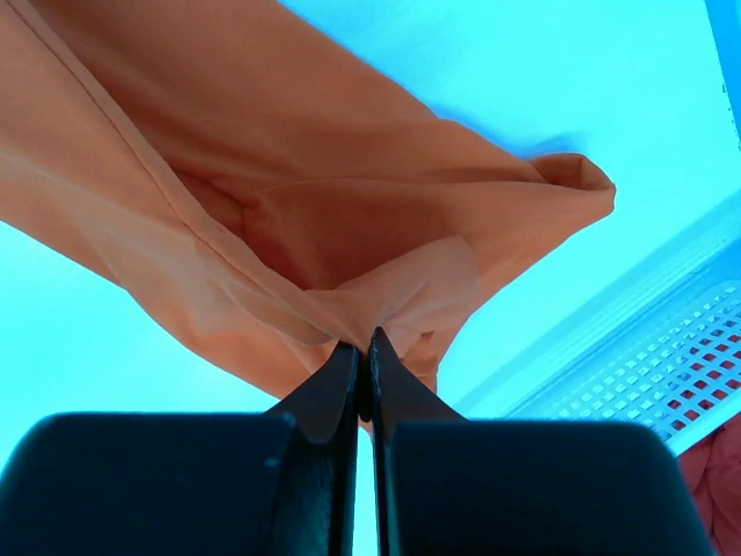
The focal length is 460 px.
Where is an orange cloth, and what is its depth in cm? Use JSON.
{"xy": [284, 207], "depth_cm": 24.8}
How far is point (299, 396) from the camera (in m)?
0.086
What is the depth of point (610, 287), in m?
0.338
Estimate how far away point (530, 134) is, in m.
0.279
